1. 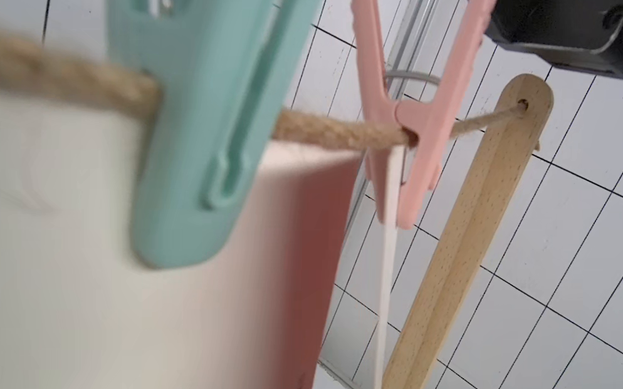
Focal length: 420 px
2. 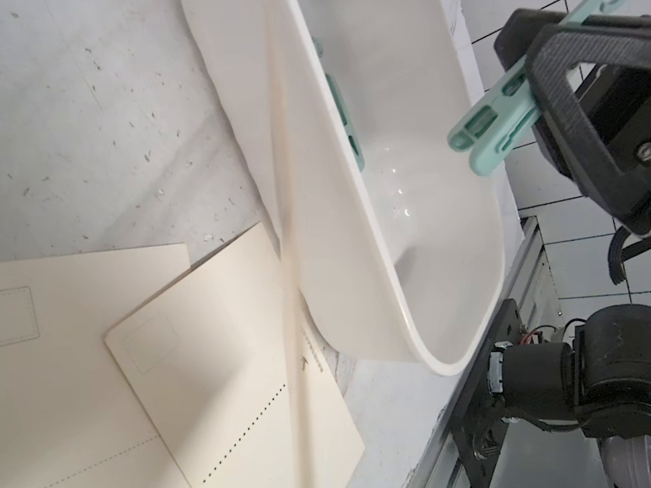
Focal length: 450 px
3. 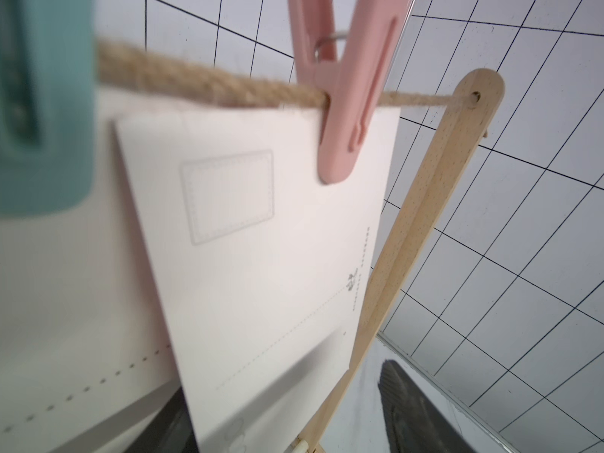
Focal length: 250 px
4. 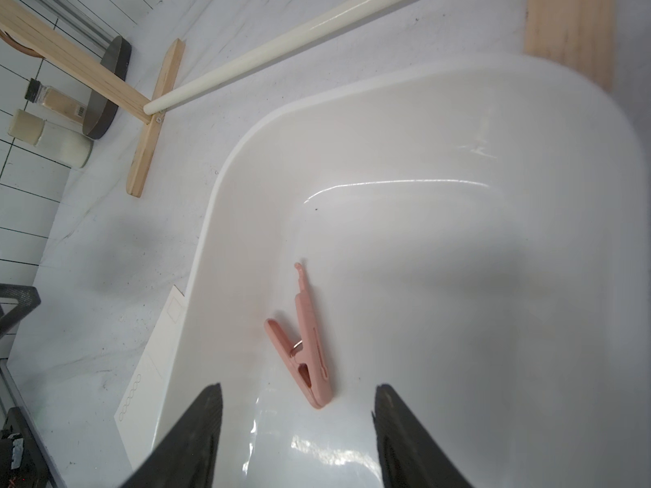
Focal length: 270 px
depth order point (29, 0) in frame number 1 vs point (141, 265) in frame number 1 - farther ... point (29, 0) in frame number 1
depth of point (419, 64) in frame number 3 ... 49 centimetres
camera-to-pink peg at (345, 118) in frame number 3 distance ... 6 centimetres
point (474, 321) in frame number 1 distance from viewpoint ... 58 centimetres
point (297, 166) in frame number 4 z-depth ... 17 centimetres
